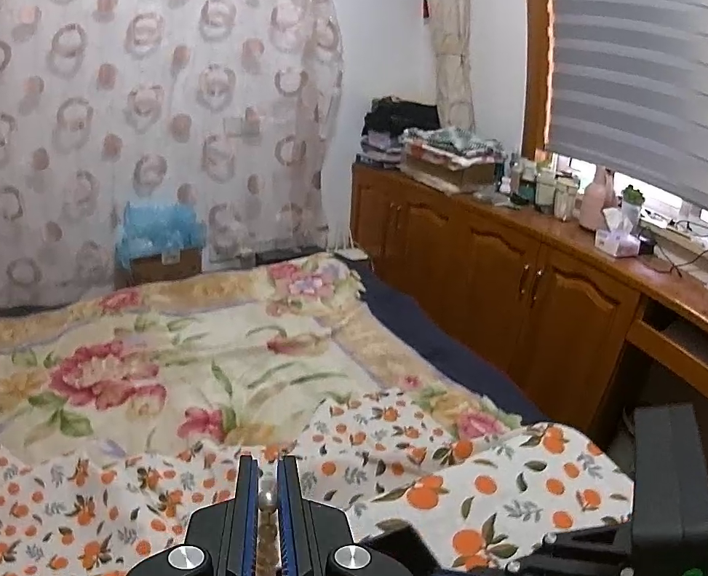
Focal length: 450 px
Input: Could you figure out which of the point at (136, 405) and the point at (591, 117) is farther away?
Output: the point at (591, 117)
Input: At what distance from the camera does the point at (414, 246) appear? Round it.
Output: 2.0 m
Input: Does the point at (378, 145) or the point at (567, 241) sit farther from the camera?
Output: the point at (378, 145)
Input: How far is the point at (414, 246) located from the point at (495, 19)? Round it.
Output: 1.2 m
